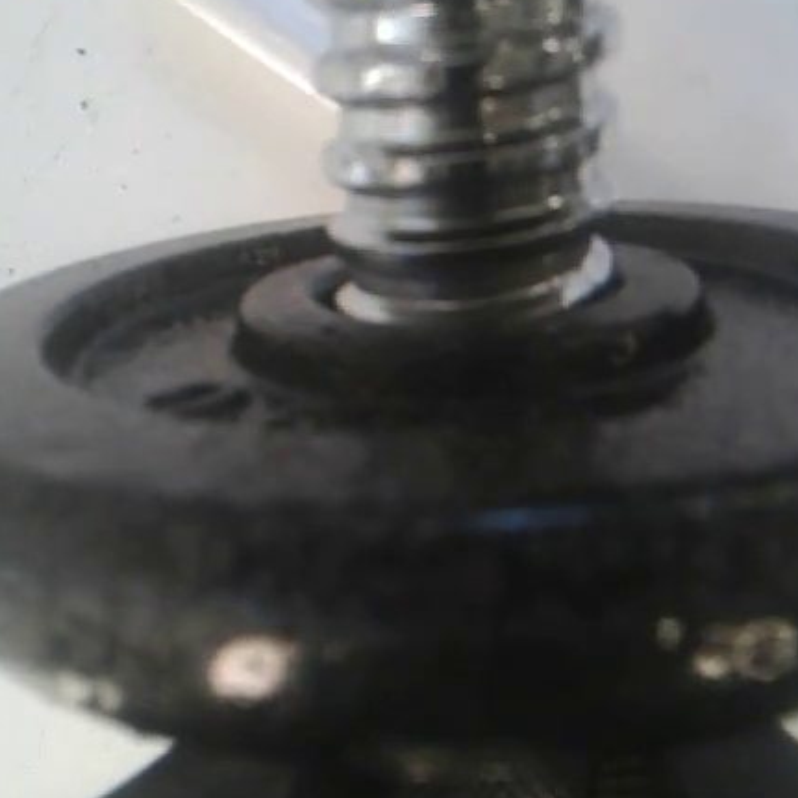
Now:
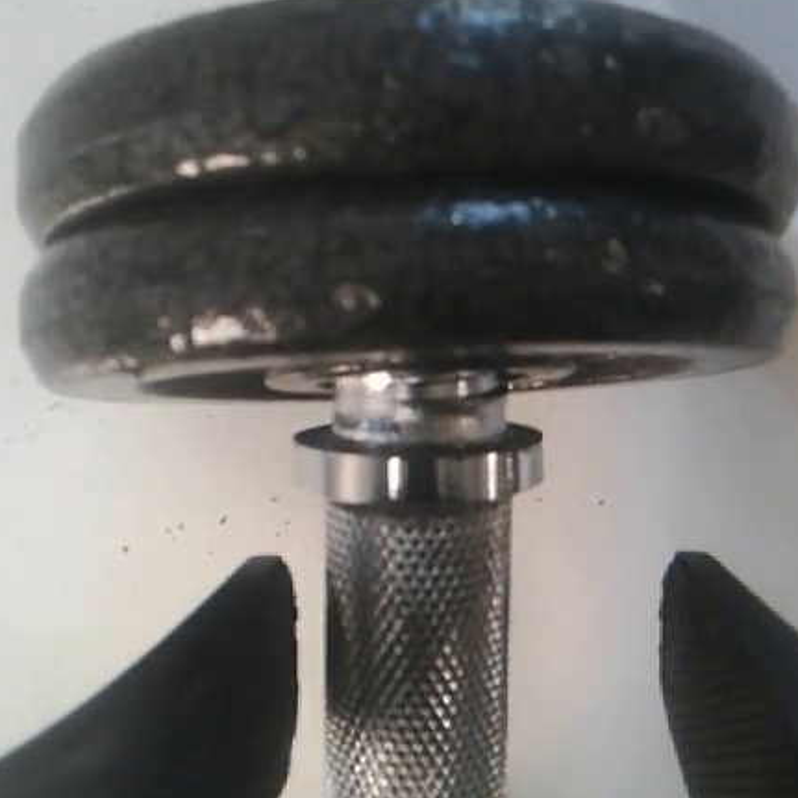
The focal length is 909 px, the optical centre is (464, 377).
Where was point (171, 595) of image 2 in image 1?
out of view
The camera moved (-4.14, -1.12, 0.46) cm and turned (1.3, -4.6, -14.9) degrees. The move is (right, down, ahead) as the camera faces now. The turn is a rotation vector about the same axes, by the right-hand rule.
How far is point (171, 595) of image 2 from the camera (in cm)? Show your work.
Match in image 1: out of view, so can't triangulate
Depth ≈ 17.1 cm
